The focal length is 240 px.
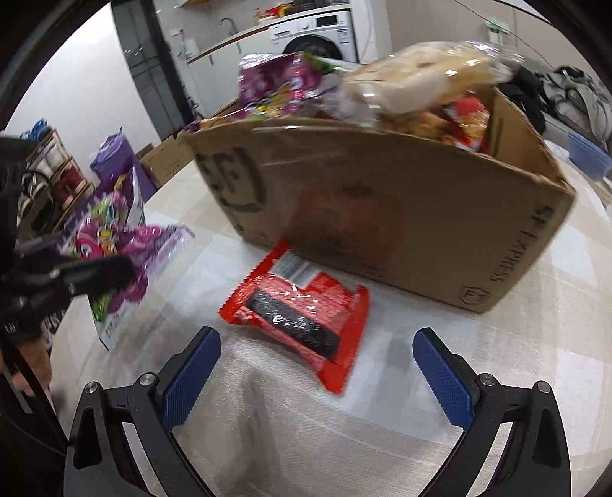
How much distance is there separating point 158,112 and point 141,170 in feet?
5.890

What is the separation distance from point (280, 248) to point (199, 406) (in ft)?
0.456

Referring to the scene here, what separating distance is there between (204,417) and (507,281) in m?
0.216

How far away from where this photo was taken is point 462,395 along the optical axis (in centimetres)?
6.0

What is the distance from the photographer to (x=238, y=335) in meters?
0.160

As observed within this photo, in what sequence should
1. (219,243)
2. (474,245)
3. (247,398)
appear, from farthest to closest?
(219,243) → (247,398) → (474,245)

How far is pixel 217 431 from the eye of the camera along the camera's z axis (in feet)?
0.384

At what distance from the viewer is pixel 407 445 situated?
104mm

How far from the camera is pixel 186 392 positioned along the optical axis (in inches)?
2.83

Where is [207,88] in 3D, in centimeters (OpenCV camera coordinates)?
(-149.3, -241.1, 225.9)

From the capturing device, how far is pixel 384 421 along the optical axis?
0.114m

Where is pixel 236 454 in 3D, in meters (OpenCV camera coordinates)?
(-0.051, 0.122, 0.106)

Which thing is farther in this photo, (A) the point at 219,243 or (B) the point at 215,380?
(A) the point at 219,243

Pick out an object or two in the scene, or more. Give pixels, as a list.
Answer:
- cardboard box (383, 214)

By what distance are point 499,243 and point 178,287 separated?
248mm

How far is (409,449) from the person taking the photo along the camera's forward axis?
10.3cm

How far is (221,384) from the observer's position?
138 mm

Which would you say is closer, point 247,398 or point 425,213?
point 425,213
